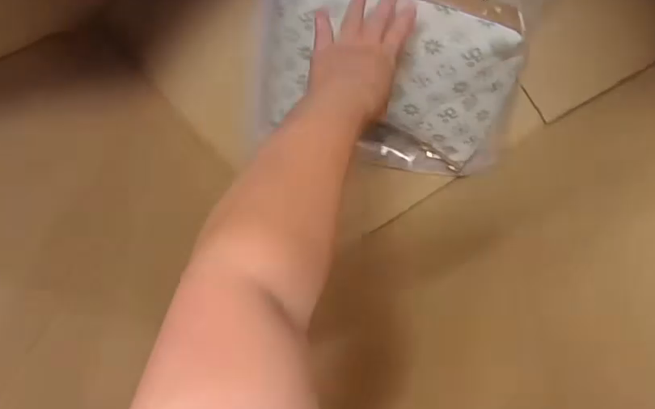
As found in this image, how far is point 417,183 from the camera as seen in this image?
73.1 centimetres

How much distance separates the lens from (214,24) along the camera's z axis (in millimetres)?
748

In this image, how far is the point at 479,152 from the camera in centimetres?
71.0

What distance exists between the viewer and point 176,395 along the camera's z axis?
0.19 m

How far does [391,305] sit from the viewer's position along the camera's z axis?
0.54m

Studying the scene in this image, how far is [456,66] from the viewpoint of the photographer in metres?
0.54
